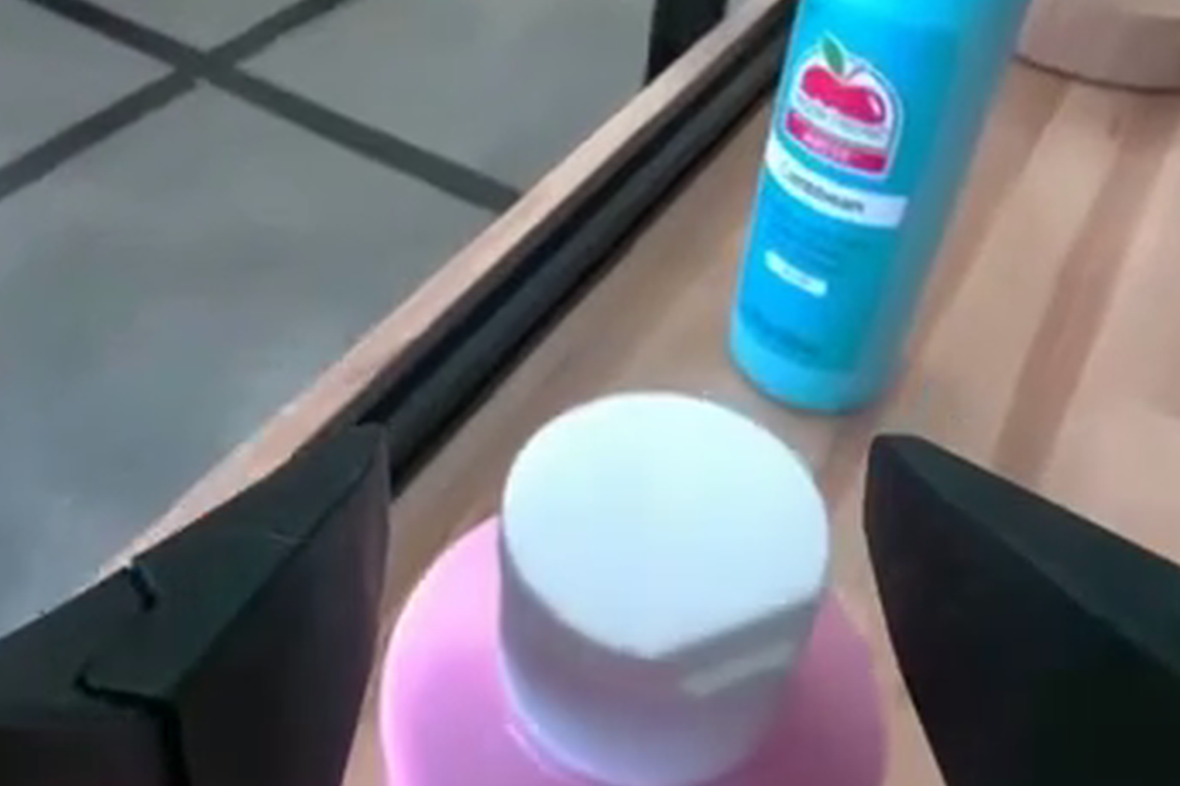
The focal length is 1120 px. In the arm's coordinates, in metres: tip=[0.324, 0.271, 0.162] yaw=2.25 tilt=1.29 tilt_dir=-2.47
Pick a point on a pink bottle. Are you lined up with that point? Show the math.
Pink bottle: at (626, 715)
Going straight down, the gripper lands at: (648, 502)
Error right in the image ~ -0.004 m
Error up in the image ~ -0.025 m
Image right, in the arm's axes = (cos(yaw), sin(yaw)) = (cos(2.25), sin(2.25)) = (-0.628, 0.778)
Image up, in the arm's axes = (-sin(yaw), cos(yaw)) = (-0.778, -0.628)
Move = error right * image right + error up * image up = -0.004 * (-0.628, 0.778) + (-0.025) * (-0.778, -0.628) = (0.022, 0.013) m
Goal = tip + move = (0.324, 0.271) + (0.022, 0.013) = (0.346, 0.284) m
Distance to move = sqrt(0.022**2 + 0.013**2) = 0.026 m
Lined up (within 0.02 m)? 0.026 >= 0.02, so no
